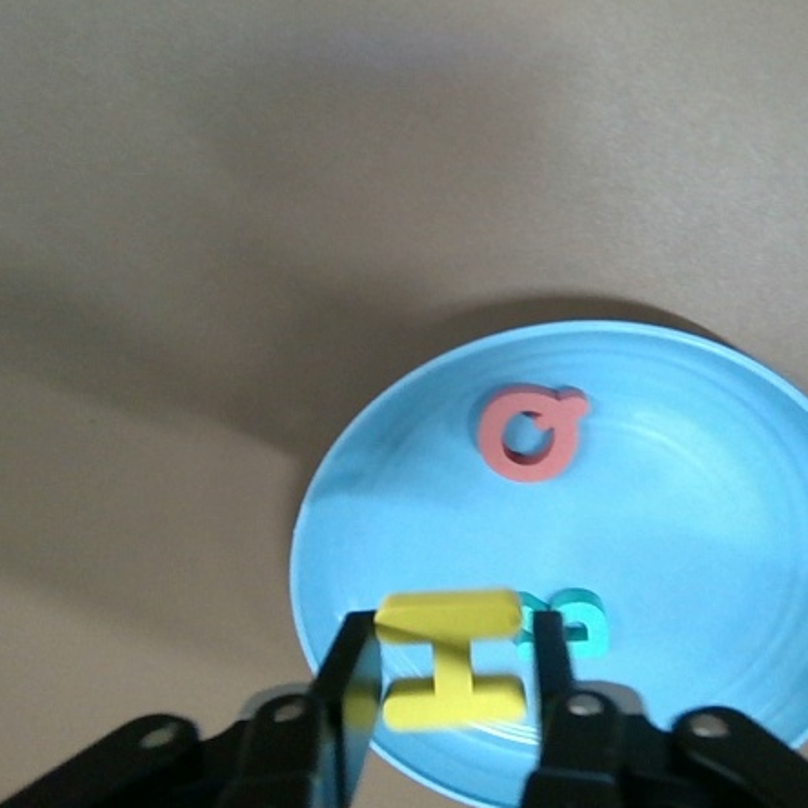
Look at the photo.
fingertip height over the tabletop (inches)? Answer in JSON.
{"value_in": 3.5}
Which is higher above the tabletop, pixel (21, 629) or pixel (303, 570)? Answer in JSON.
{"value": "pixel (303, 570)"}
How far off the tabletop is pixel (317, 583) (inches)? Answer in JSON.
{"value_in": 0.7}
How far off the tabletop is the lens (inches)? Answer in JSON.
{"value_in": 8.8}
